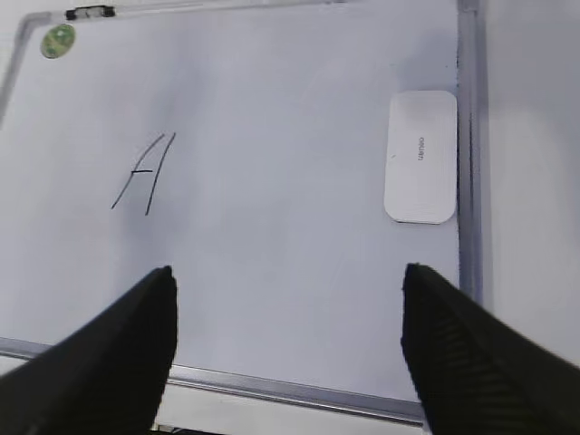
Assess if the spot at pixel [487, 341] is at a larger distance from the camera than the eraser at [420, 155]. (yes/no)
no

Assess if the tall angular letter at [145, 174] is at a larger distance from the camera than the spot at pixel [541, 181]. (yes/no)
yes

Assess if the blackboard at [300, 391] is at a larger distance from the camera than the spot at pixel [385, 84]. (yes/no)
no

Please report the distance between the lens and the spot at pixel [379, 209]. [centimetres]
about 43.3 centimetres

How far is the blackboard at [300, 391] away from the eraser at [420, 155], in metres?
about 0.245 metres

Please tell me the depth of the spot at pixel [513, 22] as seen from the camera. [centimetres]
about 46.4 centimetres

